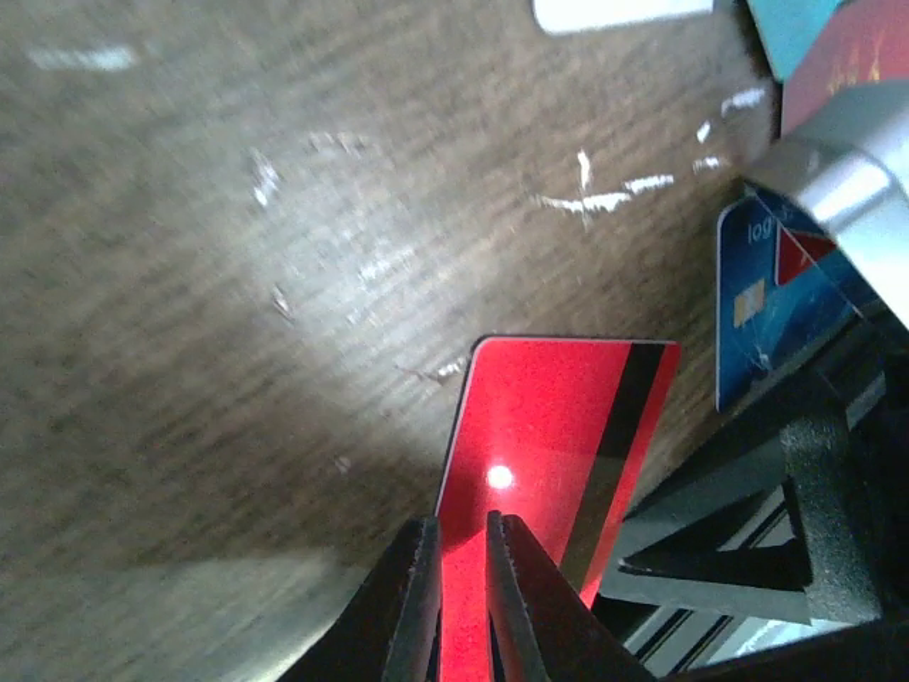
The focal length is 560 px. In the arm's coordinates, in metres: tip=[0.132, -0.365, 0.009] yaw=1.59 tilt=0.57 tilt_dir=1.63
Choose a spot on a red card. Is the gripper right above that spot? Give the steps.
Red card: pixel (557, 412)
Where the gripper would land: (449, 532)
Error right in the image ≈ 0.024 m
Error up in the image ≈ 0.017 m
Image right, in the arm's axes = (cos(yaw), sin(yaw)) = (cos(1.59), sin(1.59)) = (-0.019, 1.000)
Image up, in the arm's axes = (-sin(yaw), cos(yaw)) = (-1.000, -0.019)
Move = error right × image right + error up × image up = 0.024 × (-0.019, 1.000) + 0.017 × (-1.000, -0.019) = (-0.017, 0.024) m
New position = tip + move = (0.132, -0.365) + (-0.017, 0.024) = (0.115, -0.341) m
Distance to move = √((-0.017)² + 0.024²) = 0.029 m
Lined up (within 0.02 m)? 0.029 ≥ 0.02, so no
